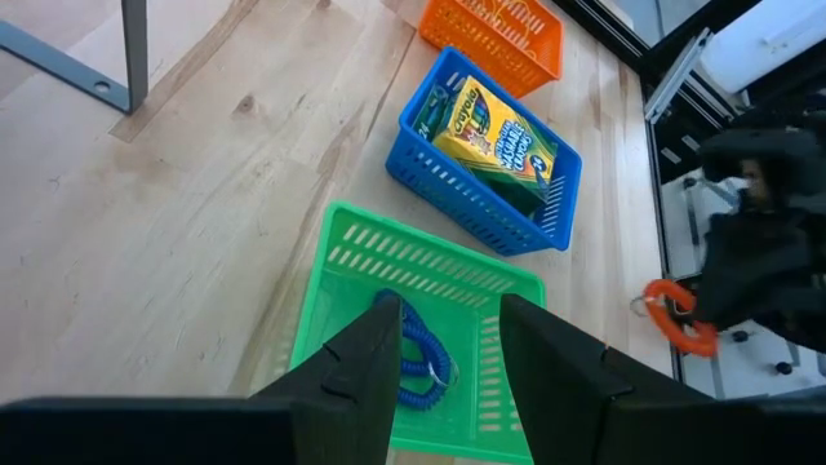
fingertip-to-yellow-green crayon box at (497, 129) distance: 23.6 centimetres.
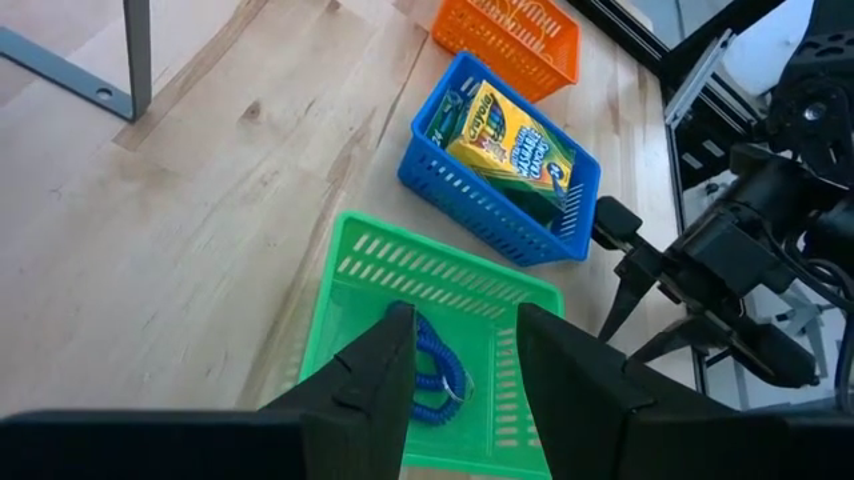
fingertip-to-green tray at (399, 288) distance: 15.5 centimetres.
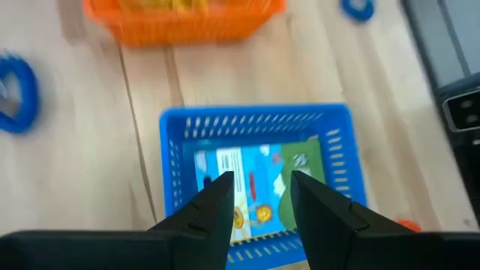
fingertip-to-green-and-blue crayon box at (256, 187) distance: 8.2 centimetres.
